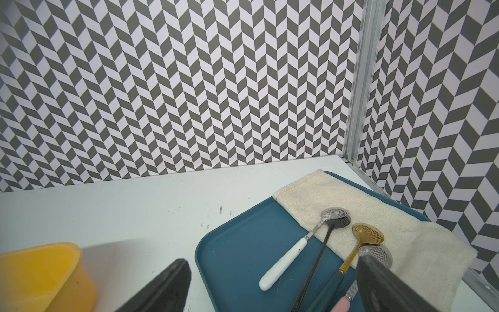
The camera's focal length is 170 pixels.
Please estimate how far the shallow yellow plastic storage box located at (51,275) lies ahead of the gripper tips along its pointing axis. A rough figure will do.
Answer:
7 centimetres
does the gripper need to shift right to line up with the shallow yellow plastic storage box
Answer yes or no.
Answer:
No
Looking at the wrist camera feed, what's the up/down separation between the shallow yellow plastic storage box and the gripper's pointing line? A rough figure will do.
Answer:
Down: 12 centimetres
